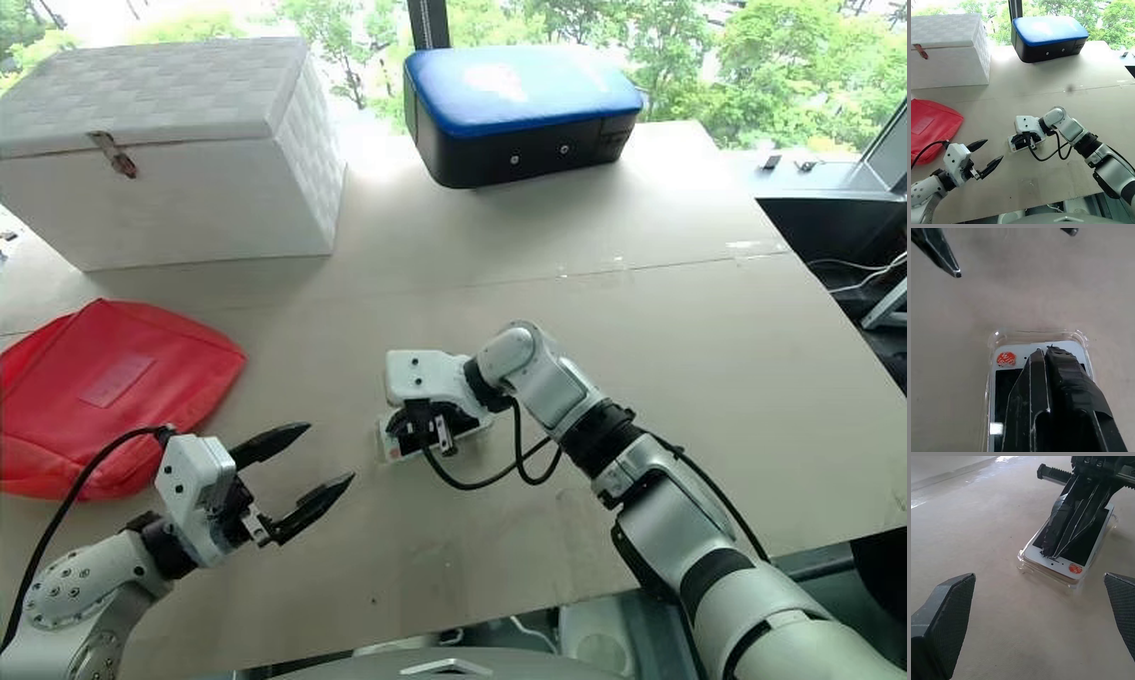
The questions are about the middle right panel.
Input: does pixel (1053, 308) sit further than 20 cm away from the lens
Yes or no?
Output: No.
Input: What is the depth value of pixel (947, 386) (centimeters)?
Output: 10.1
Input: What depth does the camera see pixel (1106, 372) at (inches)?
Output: 4.1
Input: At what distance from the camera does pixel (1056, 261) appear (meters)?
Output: 0.144
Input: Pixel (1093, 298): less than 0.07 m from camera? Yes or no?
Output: No.
